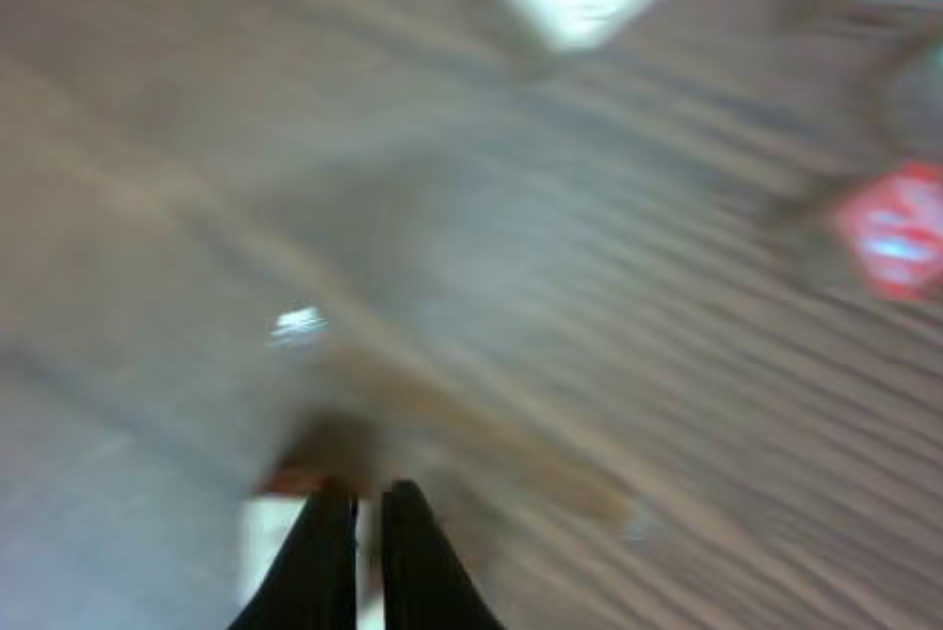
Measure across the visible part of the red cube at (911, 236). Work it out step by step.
Physical span ~ 3.4 cm
Edge pixels: (879, 180), (937, 280)
Span in pixels = sqrt((937 - 879)**2 + (280 - 180)**2) = 116 px
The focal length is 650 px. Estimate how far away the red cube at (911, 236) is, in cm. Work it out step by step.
Depth = focal length * physical span / span in pixels = 650 * 3.4 / 116 = 19.1 cm
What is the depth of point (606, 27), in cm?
20.4
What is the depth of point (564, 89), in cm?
20.4
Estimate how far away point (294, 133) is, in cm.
20.4
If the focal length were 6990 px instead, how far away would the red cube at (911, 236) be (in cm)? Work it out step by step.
Depth = focal length * physical span / span in pixels = 6990 * 3.4 / 116 = 204.9 cm
